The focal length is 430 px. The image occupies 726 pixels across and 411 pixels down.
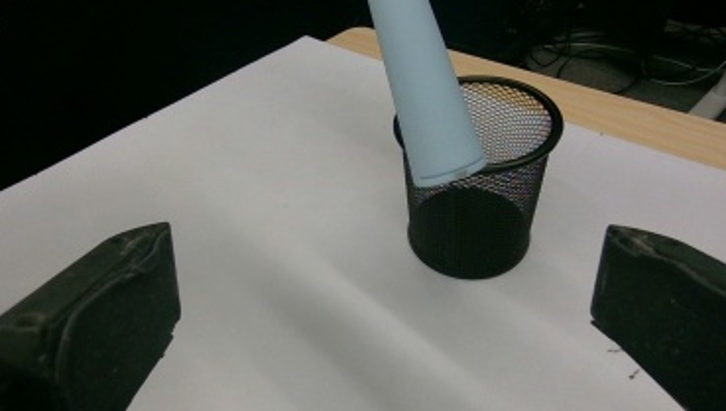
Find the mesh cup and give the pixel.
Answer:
(481, 199)

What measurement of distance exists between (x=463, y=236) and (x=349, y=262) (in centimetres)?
8.6

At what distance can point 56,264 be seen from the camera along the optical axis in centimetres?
33.2

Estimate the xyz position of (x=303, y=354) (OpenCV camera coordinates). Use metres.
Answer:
(-0.036, 0.091, 0.256)

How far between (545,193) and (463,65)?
0.825 ft

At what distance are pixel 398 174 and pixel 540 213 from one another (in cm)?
11.5

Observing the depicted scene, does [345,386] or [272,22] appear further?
[272,22]

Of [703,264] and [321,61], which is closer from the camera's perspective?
[703,264]

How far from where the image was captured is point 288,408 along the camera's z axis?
0.23 meters

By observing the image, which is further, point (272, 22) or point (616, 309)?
point (272, 22)

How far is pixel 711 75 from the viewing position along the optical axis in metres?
1.49

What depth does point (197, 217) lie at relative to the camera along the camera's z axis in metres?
0.35

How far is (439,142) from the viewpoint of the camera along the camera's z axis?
171mm

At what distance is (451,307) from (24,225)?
0.38 meters

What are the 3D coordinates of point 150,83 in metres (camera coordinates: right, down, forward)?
(-0.338, -0.194, 0.664)

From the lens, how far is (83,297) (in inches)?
2.29

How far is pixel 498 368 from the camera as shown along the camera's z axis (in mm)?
238

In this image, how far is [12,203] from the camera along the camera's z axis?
0.40 metres
